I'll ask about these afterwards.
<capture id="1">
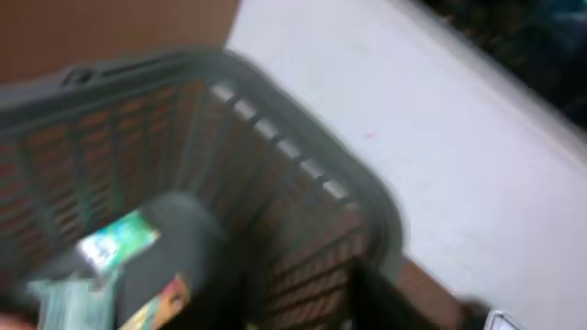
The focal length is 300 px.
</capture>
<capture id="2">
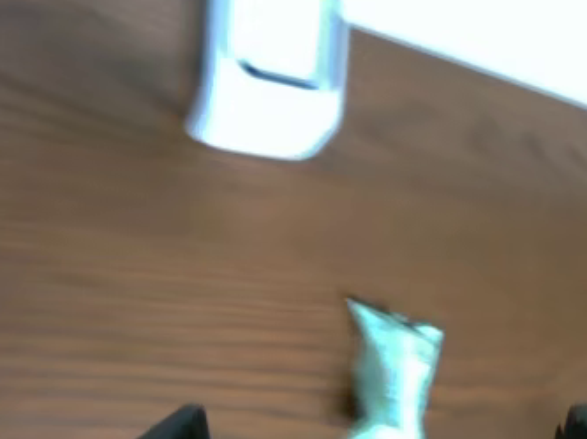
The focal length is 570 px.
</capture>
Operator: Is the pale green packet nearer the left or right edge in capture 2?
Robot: Right.
